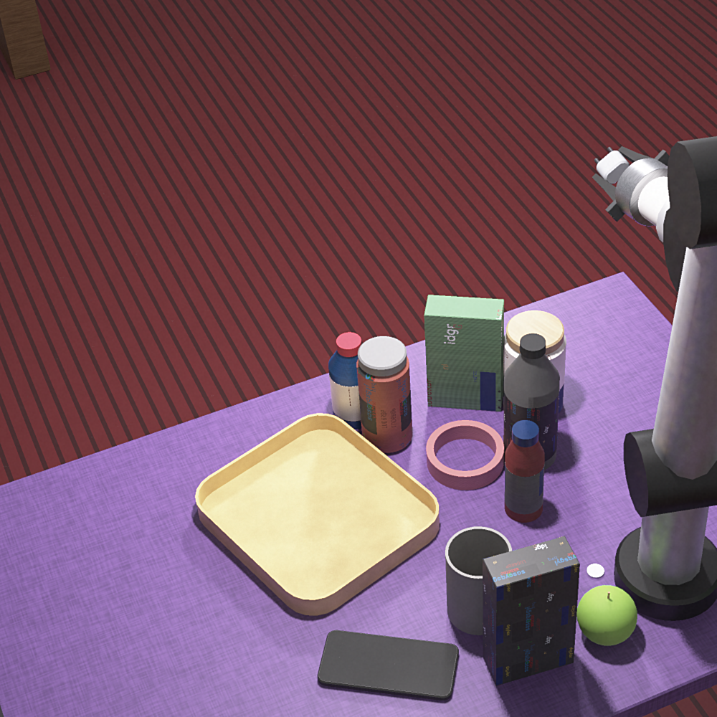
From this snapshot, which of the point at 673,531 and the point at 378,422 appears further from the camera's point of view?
the point at 378,422

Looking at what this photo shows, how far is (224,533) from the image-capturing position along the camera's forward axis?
176.4cm

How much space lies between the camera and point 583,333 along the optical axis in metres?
2.017

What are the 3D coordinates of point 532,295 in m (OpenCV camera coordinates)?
(0.376, -0.136, 3.295)

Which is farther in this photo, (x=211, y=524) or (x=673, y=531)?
(x=211, y=524)

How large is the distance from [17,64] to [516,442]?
2696 mm

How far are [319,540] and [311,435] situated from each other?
6.77 inches

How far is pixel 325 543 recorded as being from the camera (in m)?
1.775

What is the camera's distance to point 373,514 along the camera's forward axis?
5.915 feet

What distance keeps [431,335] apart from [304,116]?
209.3 centimetres

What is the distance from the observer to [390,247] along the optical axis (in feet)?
11.298

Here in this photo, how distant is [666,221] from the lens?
153.4 cm

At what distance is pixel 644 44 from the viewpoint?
3.999 m

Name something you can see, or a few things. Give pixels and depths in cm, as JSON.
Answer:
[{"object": "jar", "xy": [385, 393], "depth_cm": 180.1}, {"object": "bottle", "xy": [524, 473], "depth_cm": 172.6}]

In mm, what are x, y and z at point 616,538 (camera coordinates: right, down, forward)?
(298, 208, 1758)

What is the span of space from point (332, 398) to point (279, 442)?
0.283 ft

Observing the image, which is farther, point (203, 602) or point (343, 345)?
point (343, 345)

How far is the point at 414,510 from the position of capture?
1.803 metres
